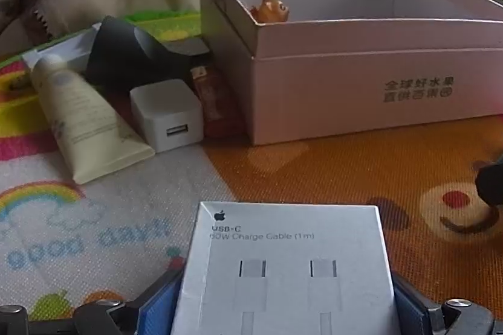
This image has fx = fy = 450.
If a depth image from this camera shows near things brighter, would the white charger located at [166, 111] appear brighter than the orange toy animal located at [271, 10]? Yes.
A gripper sweeps horizontally across the image from the right edge to the left edge. Which does it pass first, the white charger or the orange toy animal? The orange toy animal.
In an upside-down mirrored copy of this picture, flipped only top to bottom, which half holds the white charger: right or left? Left.
First claim: the orange toy animal is not nearer the camera than the white charger. Second claim: the white charger is not nearer the camera than the orange toy animal. Which is accurate, the second claim or the first claim? The first claim.
Which of the white charger or the orange toy animal survives longer if the picture is cropped downward from its top? The white charger.
Suppose the picture is shown in a mirror. Does the pink box located at [381, 43] then appear on the right? No.
